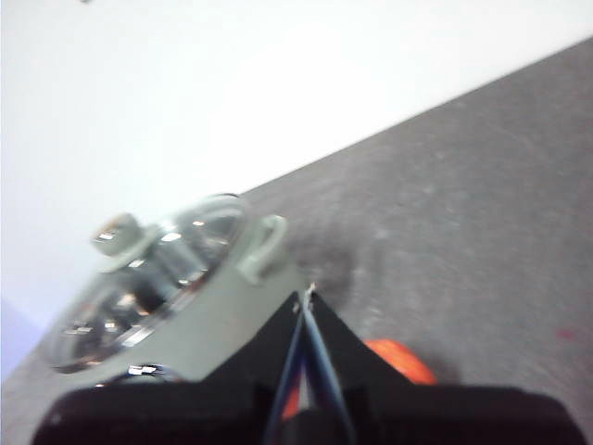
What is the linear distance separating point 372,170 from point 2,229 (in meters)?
1.117

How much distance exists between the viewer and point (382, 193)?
1.942ft

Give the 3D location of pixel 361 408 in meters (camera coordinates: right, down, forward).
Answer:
(0.009, 0.028, 0.062)

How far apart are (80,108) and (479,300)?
908mm

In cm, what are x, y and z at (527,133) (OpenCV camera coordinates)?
(27.6, -10.9, 51.7)

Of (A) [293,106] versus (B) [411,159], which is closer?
(B) [411,159]

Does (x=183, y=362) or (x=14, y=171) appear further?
(x=14, y=171)

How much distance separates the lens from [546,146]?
47.4 centimetres

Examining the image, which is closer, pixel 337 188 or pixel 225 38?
pixel 337 188

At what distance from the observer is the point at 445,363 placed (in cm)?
32.1

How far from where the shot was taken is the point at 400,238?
0.481m

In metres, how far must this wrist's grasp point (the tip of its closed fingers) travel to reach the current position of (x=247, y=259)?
0.239

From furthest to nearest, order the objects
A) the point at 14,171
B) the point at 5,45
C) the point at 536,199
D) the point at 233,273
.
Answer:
the point at 14,171 → the point at 5,45 → the point at 536,199 → the point at 233,273

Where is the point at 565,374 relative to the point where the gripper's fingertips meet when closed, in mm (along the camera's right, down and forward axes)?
(168, 72, 134)

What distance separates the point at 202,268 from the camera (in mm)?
496

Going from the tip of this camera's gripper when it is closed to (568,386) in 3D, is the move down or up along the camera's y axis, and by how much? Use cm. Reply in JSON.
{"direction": "down", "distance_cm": 7.7}

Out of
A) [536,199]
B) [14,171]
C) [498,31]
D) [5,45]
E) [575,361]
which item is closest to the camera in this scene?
[575,361]

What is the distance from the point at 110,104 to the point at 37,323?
0.988 metres

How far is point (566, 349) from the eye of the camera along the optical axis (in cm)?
28.0

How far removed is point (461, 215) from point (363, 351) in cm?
39.9

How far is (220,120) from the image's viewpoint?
0.870m

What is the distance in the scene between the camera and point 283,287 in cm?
39.8

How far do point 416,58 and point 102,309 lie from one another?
2.018ft

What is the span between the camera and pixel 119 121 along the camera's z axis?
92.1 centimetres

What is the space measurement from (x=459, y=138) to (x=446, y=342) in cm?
35.7

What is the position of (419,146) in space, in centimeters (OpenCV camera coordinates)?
(17.9, -11.7, 65.0)

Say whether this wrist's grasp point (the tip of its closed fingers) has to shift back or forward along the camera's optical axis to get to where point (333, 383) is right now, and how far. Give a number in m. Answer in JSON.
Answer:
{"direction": "back", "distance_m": 0.052}
